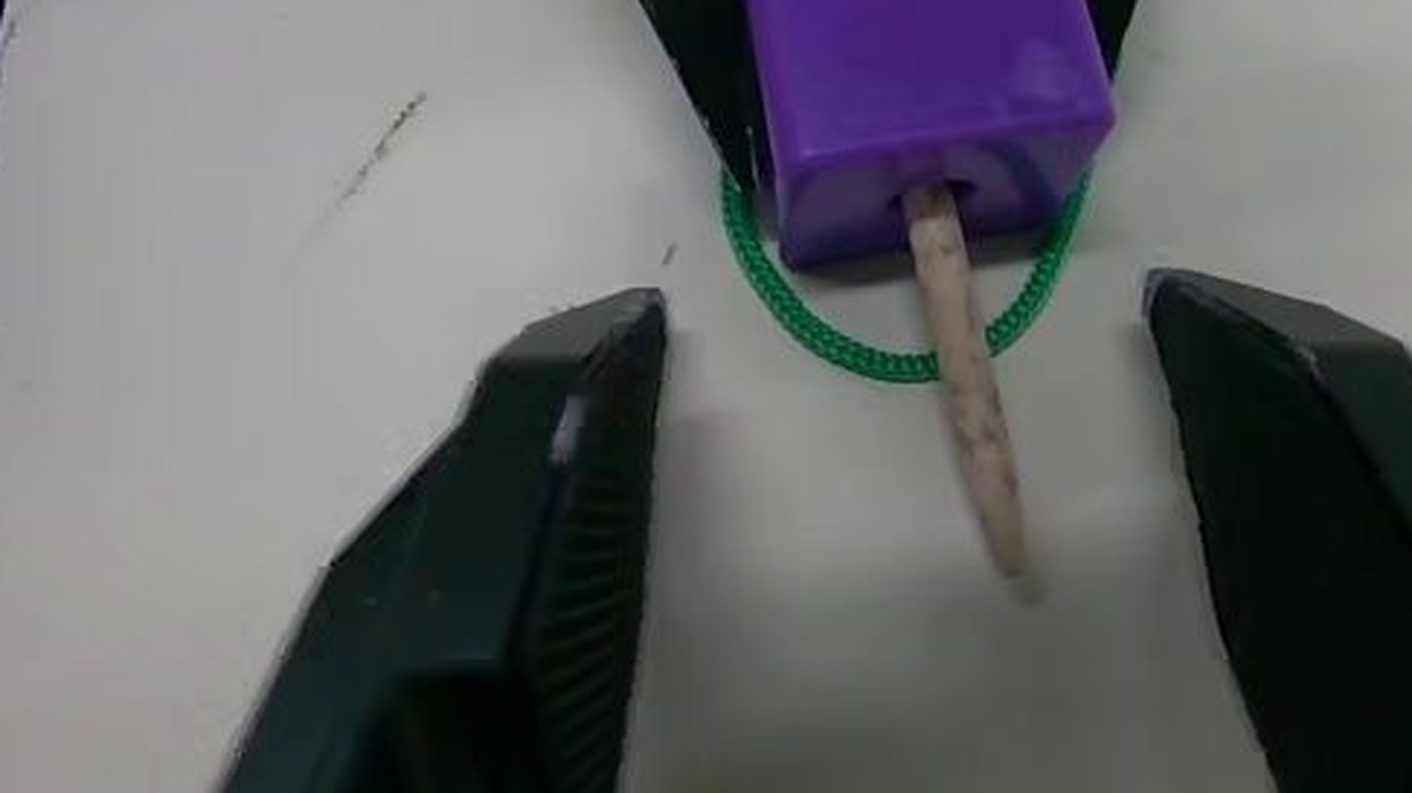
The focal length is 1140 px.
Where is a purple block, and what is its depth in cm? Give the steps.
Location: (919, 15)
Opposite edges: (758, 68), (1086, 21)
Size in the image = sqrt((1086 - 758)^2 + (68 - 21)^2) = 331 px
Real size: about 2.8 cm
Depth = focal length * real size / size in the image = 1140 * 2.8 / 331 = 9.6 cm
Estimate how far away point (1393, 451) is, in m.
0.07
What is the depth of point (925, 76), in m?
0.09
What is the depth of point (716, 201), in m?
0.11
